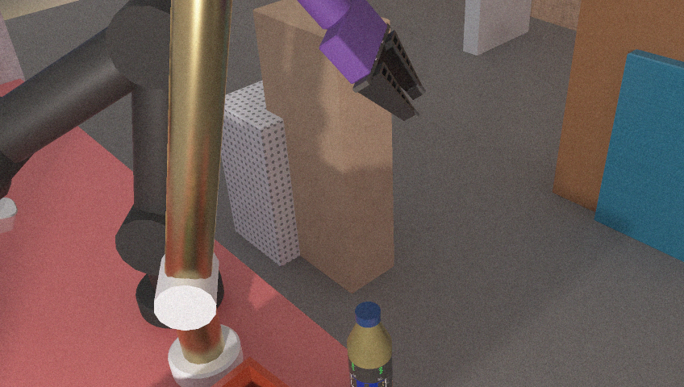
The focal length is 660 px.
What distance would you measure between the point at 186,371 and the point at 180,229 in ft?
0.759

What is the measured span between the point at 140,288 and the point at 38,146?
0.292 meters

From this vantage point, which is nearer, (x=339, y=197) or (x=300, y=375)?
(x=300, y=375)

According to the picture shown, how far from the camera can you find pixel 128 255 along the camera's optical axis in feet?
3.055

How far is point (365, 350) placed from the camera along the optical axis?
0.772m

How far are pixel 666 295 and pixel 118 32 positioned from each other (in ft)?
6.025

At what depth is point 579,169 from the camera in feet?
7.642

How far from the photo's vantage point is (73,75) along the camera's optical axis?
780mm

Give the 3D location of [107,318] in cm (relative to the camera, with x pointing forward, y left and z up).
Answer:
(102.5, 36.6, -19.6)

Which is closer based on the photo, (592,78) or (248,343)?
(248,343)

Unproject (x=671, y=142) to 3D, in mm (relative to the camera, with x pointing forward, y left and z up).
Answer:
(1974, -991, 154)

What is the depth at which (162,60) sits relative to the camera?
29.66 inches

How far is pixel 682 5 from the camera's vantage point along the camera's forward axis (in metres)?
1.827

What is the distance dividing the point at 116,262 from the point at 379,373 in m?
0.566

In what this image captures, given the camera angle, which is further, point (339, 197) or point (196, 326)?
point (339, 197)

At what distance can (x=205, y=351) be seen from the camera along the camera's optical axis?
0.882m

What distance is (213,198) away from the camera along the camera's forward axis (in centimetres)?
76.1
